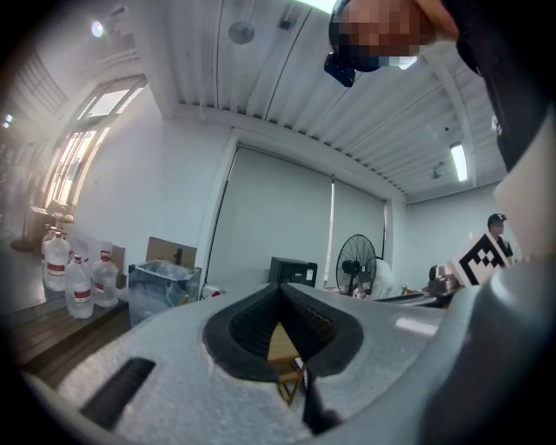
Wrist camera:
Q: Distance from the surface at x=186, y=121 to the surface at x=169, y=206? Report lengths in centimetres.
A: 136.1
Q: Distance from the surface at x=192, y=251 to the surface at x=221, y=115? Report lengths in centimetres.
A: 195.4
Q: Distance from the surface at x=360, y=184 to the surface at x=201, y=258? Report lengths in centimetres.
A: 311.5
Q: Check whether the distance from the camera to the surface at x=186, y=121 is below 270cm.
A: Yep.
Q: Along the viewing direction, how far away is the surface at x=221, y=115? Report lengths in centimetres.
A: 158.2
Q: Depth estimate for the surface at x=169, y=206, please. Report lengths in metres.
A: 1.286
